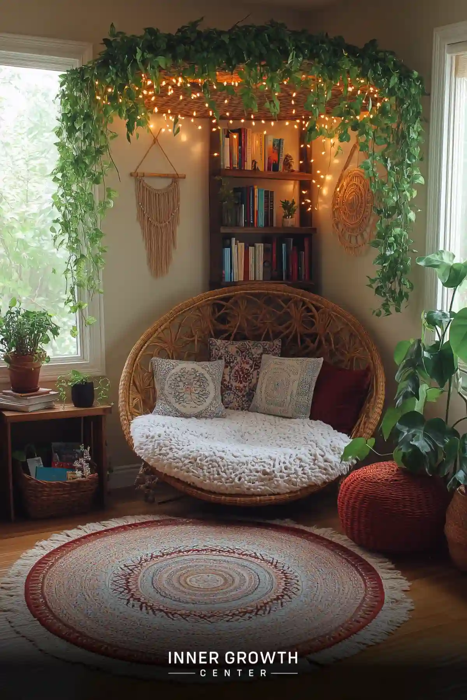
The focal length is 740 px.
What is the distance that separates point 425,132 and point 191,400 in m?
1.86

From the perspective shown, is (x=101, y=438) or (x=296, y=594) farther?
(x=101, y=438)

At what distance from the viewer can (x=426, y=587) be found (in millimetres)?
2896

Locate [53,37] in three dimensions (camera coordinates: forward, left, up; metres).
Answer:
(3.88, 0.94, 1.64)

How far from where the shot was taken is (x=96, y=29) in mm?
4004

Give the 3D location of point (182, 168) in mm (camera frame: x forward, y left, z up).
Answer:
(4367, 302, 1072)

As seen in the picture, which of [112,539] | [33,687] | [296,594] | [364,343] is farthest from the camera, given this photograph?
[364,343]

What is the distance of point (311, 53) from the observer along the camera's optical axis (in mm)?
3432

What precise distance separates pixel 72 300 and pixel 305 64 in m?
1.65

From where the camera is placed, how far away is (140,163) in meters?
4.23

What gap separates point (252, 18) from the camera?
4.42 m

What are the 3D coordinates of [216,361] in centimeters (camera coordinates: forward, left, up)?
(423, 9, -7)

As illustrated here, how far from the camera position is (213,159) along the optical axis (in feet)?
14.4

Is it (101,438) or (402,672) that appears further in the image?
(101,438)

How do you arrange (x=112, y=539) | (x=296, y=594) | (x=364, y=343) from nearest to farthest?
(x=296, y=594) → (x=112, y=539) → (x=364, y=343)

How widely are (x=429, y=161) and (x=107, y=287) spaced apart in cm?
187

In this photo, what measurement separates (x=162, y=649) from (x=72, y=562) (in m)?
0.83

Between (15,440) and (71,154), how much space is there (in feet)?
5.04

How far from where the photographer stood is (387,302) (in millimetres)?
3883

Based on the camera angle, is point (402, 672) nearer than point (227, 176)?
Yes

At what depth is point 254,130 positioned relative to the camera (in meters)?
4.54

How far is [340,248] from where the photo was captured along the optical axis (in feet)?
14.7

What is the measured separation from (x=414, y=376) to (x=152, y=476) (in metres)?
1.52
